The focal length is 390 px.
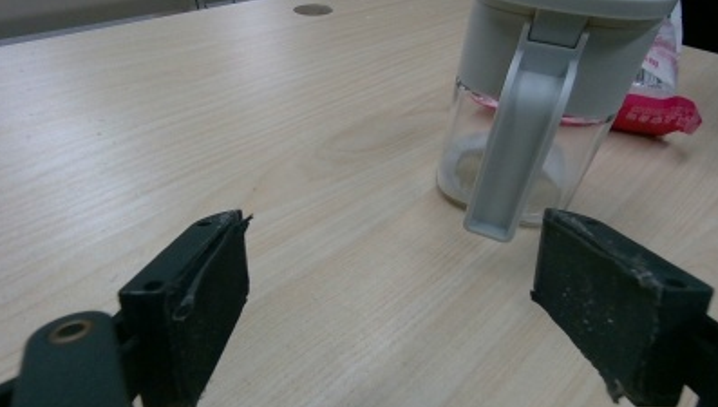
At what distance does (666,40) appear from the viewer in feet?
0.98

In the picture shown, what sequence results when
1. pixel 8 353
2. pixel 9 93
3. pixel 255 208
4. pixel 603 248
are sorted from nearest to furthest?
1. pixel 603 248
2. pixel 8 353
3. pixel 255 208
4. pixel 9 93

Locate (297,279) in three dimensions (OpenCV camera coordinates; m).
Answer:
(-0.028, 0.034, 0.177)

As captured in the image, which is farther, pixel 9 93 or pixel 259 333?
pixel 9 93

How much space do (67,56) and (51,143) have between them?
0.15 meters

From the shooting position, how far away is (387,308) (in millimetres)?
167

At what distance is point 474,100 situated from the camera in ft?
0.58

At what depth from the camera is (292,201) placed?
0.22 m

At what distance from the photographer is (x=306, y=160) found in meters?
0.25

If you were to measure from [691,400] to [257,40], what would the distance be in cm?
41.3

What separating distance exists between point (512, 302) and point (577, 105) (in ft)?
0.28

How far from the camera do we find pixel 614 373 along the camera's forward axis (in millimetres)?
73

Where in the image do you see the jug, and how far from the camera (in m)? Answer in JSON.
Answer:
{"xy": [559, 94], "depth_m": 0.139}

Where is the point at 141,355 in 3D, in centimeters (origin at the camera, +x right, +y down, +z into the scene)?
(-3.5, 2.5, 6.4)

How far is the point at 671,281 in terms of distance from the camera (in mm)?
64

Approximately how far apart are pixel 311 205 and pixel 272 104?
0.12m

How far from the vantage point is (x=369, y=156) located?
0.25 metres

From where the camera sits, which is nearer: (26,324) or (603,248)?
(603,248)
